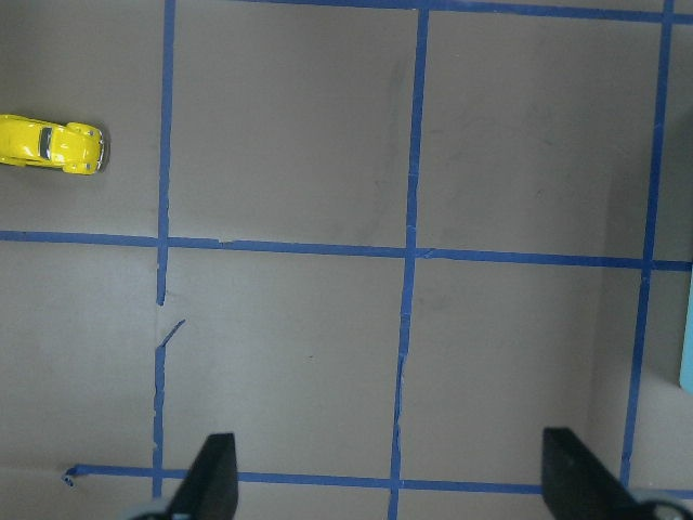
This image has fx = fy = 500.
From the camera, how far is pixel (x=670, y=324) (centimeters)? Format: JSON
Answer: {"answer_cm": 50.8}
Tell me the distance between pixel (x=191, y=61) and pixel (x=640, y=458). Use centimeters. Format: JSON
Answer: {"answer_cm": 60.9}
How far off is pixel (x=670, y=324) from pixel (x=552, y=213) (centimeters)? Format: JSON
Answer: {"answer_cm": 16.8}
